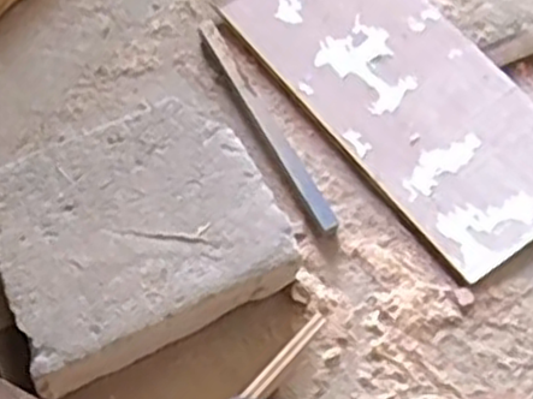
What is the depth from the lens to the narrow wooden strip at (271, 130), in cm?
84.2
